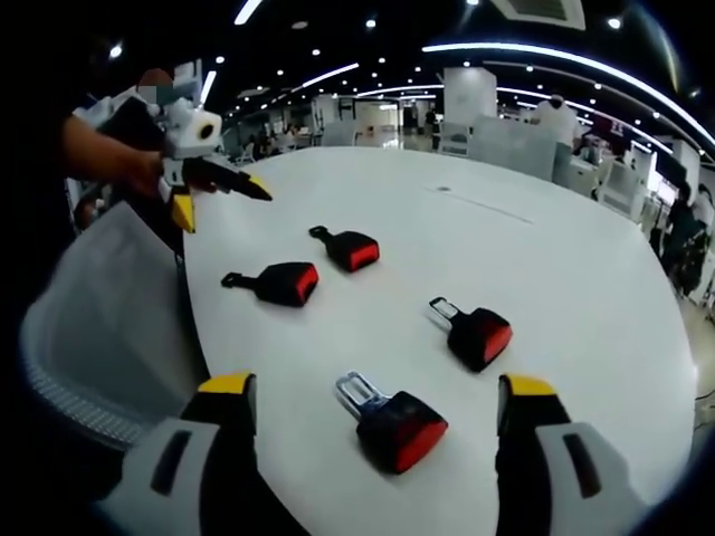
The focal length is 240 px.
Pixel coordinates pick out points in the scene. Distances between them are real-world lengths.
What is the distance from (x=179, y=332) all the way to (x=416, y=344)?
30.1 cm

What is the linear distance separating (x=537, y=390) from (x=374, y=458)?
4.76 inches

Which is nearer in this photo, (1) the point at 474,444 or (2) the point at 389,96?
(1) the point at 474,444

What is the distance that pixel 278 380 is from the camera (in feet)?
0.616

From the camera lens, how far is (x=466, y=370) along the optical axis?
185mm

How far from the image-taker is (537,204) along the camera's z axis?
51.4 cm

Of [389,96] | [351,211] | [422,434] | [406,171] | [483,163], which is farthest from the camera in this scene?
[389,96]

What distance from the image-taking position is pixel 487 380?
17.3 centimetres

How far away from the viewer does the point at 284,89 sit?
15.393 ft

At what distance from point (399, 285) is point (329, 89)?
7064 mm

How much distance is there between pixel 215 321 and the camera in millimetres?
247

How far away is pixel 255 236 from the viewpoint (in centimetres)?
41.9

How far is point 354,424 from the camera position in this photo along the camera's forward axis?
155 millimetres

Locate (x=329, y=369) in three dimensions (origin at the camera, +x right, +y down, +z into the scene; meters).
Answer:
(-0.033, 0.084, 0.197)

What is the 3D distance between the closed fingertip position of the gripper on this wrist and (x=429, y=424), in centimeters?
4.9

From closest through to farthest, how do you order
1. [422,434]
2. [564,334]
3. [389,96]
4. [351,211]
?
[422,434] < [564,334] < [351,211] < [389,96]

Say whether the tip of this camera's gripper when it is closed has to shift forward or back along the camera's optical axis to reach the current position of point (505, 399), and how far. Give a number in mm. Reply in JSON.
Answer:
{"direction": "back", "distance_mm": 43}

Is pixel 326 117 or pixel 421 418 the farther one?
pixel 326 117

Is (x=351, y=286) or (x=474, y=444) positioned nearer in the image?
(x=474, y=444)

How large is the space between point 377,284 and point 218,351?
0.661 ft

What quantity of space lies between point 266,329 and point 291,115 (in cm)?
688.7

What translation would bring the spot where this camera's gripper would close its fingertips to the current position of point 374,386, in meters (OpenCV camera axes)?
(0.003, 0.031, 0.055)

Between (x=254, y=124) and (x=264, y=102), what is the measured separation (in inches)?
28.01

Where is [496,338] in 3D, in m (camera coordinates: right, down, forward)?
(0.110, 0.054, 0.173)

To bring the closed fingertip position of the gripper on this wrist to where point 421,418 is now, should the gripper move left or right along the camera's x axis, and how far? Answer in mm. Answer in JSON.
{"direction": "right", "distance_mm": 31}

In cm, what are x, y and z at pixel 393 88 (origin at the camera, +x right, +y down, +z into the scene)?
(74.0, -499.1, 488.1)

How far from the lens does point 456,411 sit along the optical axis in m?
0.156
